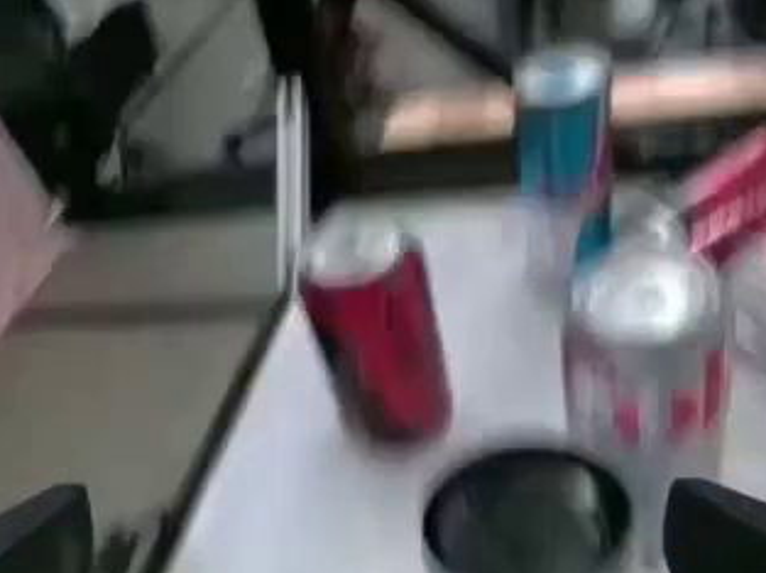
[request] If I'm looking through this camera, how far away is the silver can at [532, 508]?
Options: 0.214m | 0.661m | 1.164m | 0.376m
[reply] 0.214m
[request] Judging by the image, how wide do you think the red can at [363, 280] is?
Options: 0.040m | 0.058m | 0.019m | 0.027m
[reply] 0.058m
[request] How far is the red can at [363, 280] located from the silver can at [532, 508]?
Options: 0.175m | 0.041m | 0.085m
[reply] 0.175m
